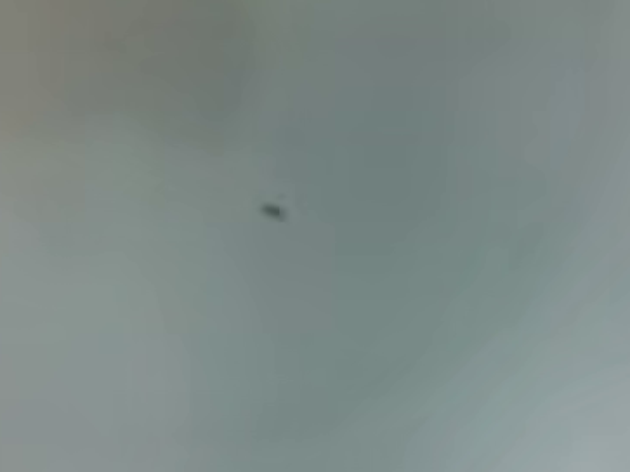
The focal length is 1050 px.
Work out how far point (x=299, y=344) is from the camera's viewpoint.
Depth: 347 millimetres.
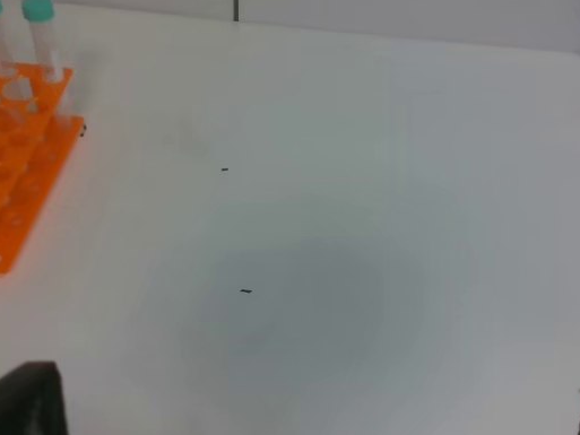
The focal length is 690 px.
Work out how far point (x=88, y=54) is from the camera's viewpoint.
Depth: 663 millimetres.
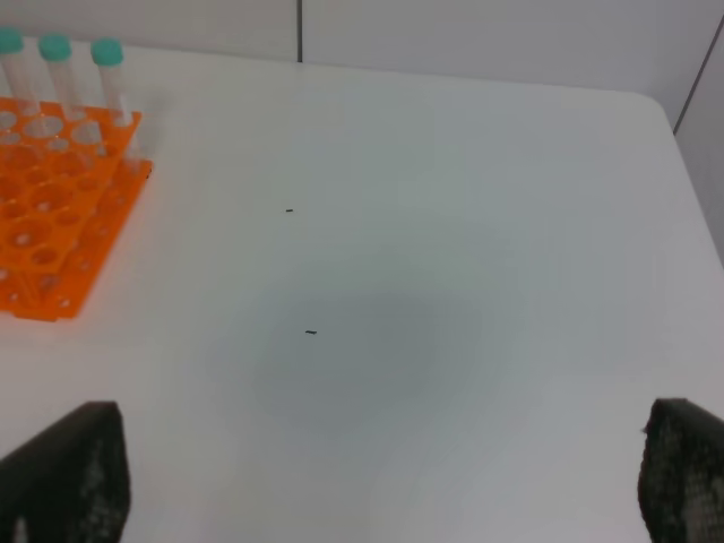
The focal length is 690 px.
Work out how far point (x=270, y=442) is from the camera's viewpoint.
Depth: 421 millimetres.
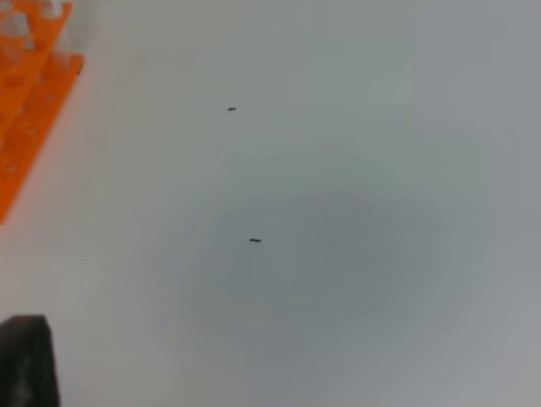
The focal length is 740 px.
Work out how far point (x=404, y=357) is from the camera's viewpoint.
Depth: 429 millimetres.
